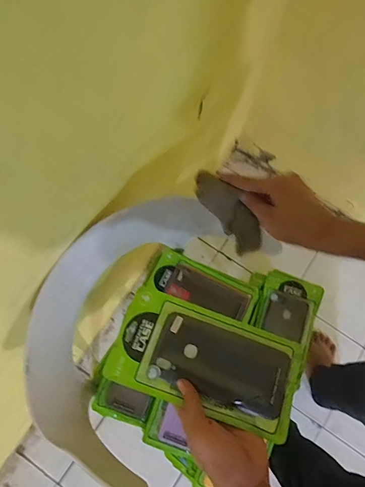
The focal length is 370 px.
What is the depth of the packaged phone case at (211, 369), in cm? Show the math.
Opposite edges: (119, 332), (291, 397)
Actual size ≈ 21.2 cm
Size in the image = √((291 − 119)² + (397 − 332)²) = 184 px
Distance = focal length × actual size ÷ size in the image = 370 × 21.2 ÷ 184 = 42.6 cm
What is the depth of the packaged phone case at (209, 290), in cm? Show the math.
Opposite edges: (154, 264), (253, 311)
Actual size ≈ 22.3 cm
Size in the image = √((253 − 154)² + (311 − 264)²) = 110 px
Distance = focal length × actual size ÷ size in the image = 370 × 22.3 ÷ 110 = 75.0 cm
